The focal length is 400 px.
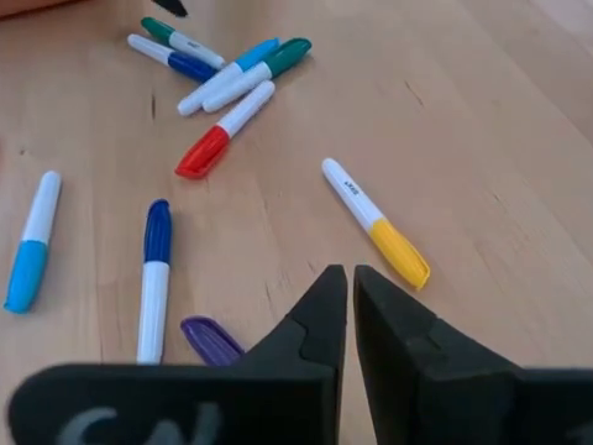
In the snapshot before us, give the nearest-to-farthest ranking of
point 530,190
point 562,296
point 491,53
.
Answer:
point 562,296
point 530,190
point 491,53

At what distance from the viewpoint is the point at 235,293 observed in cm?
19.9

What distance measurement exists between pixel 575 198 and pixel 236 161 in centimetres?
18.9

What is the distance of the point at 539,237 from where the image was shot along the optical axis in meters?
0.197

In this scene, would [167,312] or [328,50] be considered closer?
[167,312]

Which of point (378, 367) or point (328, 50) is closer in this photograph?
point (378, 367)

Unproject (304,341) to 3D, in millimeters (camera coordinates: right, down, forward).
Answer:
(1, 20, 66)

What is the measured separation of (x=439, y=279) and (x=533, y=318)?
0.144ft

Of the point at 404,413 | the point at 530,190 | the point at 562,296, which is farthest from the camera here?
the point at 530,190

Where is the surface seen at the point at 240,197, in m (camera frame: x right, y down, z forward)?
(-0.032, -0.014, 0.230)

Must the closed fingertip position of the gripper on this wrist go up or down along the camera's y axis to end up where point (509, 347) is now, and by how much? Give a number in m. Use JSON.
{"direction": "down", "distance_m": 0.036}

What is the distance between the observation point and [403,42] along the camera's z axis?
0.286 m

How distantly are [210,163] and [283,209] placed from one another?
5.5cm

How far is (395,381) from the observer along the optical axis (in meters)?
0.071

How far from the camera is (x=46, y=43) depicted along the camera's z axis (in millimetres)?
329

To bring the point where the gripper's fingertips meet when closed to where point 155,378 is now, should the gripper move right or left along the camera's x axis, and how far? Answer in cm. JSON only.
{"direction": "left", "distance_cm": 2.7}

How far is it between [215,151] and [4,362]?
0.149m

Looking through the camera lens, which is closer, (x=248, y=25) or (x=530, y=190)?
(x=530, y=190)

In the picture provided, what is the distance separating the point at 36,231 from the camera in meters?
0.220

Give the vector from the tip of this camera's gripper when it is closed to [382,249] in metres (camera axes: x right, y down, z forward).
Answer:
(0.027, -0.006, 0.087)

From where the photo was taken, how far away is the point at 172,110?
10.75 inches

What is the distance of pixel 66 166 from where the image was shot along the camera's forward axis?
0.256m

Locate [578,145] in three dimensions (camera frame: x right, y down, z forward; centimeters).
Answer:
(16.3, -4.5, 22.4)

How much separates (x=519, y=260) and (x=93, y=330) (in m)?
0.211

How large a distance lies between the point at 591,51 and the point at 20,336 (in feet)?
1.250

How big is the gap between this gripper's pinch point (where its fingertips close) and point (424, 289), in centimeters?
9.5

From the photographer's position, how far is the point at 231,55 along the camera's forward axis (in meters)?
0.298
